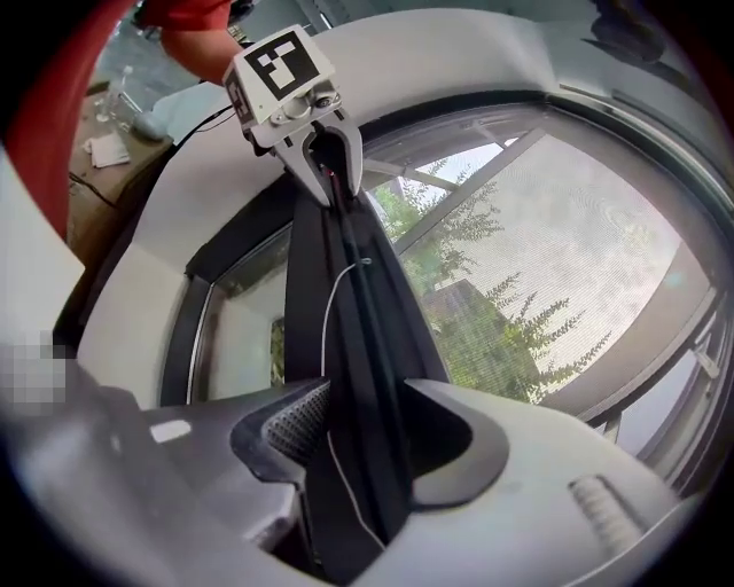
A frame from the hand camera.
Question: camera-to-spot at 422,173 minus camera-to-spot at 382,157? In cm, please. Roughly is fine. Leave out the unit.
Answer: 6

Question: How far away from the viewer does the spot at 436,147 sit? In cm, please. Roughly is fine. Leave out the unit.
Answer: 37

Question: Along the viewing direction, how far away is the spot at 514,313? In cm, please. Roughly is fine. Leave out the unit.
Answer: 34

